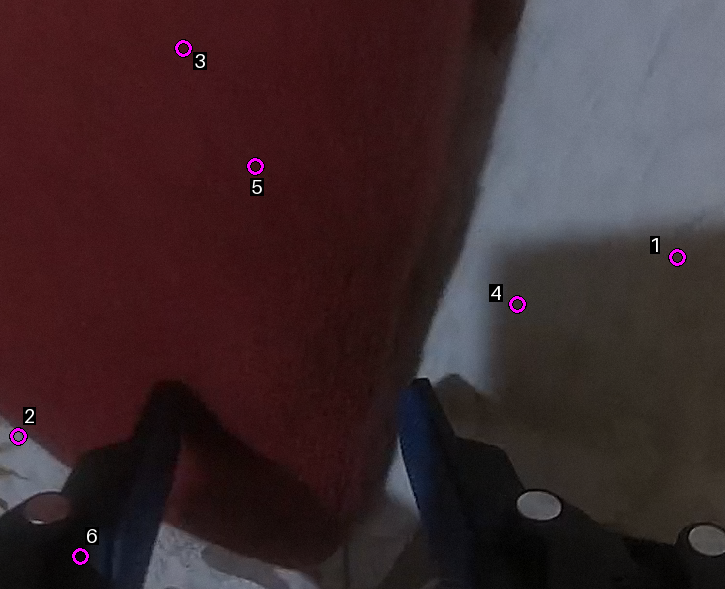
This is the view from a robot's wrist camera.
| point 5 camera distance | 5.2 inches |
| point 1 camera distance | 4.3 inches |
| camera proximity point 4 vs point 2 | Point 4 |
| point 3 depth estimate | 5.4 inches |
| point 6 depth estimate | 2.8 inches |
